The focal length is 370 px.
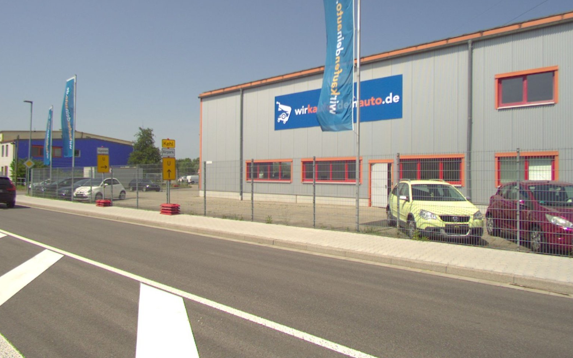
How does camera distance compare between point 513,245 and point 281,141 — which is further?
point 281,141

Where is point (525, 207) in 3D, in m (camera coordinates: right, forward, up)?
(5.37, 8.63, -0.61)

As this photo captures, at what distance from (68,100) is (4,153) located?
41.2 meters

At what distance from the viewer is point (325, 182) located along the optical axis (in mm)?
20571

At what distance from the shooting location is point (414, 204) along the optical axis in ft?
30.8

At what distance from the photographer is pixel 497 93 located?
15411mm

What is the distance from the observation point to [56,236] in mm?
9468

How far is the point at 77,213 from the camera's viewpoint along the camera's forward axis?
1635cm

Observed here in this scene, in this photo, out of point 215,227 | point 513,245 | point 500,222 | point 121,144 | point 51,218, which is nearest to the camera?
point 513,245

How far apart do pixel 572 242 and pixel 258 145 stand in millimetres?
18117

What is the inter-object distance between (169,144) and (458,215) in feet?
35.6

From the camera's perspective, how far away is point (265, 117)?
23240 millimetres

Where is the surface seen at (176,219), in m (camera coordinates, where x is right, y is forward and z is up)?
(-4.02, 13.37, -1.43)

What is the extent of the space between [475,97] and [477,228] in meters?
9.56

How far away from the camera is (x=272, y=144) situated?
2291 centimetres

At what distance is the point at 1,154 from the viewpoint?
180 feet

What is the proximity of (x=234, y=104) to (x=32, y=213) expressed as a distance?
1349 cm

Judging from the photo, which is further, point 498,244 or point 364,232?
point 364,232

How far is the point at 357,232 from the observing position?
10997 millimetres

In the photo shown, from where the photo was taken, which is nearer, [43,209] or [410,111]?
[410,111]

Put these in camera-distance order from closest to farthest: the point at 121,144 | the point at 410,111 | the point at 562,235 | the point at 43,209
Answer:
the point at 562,235 < the point at 410,111 < the point at 43,209 < the point at 121,144

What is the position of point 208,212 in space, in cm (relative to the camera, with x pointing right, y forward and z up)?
(-361, 1685, -150)

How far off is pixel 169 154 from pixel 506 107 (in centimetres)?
1364
